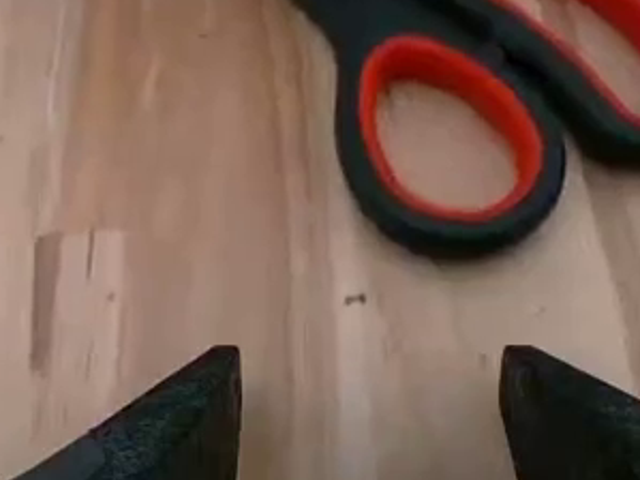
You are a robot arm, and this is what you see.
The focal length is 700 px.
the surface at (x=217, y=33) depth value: 0.15 m
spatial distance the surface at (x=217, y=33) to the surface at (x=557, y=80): 0.07 m
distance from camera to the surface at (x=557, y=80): 0.13 m
